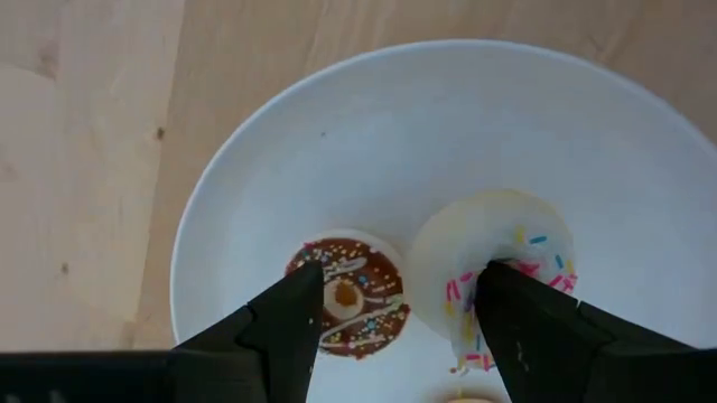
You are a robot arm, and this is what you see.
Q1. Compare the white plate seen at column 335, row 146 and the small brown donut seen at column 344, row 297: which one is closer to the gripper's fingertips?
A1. The small brown donut

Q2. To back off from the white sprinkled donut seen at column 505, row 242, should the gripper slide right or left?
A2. Left

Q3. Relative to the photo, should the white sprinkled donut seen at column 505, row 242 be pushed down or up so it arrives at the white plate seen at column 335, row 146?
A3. Up

